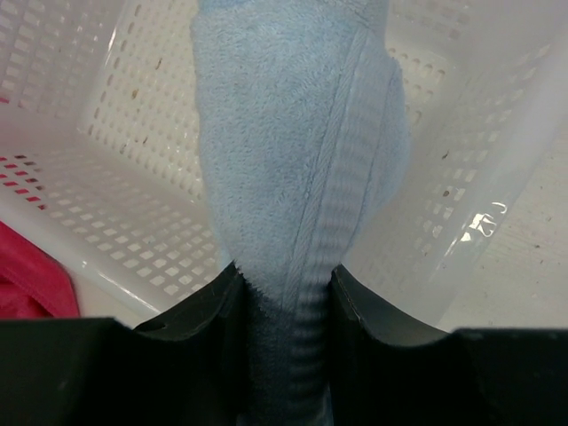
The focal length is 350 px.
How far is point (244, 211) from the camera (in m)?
0.106
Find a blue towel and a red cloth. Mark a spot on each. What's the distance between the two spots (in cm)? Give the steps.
Blue towel: pixel (304, 146), depth ≈ 10.1 cm
Red cloth: pixel (36, 288), depth ≈ 31.1 cm
Gap across the image ≈ 24.8 cm
Depth gap = 31.1 − 10.1 = 21.0 cm
Total distance = √(gap across the image² + depth gap²) = √(24.8² + 21.0²) = 32.5 cm
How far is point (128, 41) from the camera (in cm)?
29.6
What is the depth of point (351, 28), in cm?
10.2
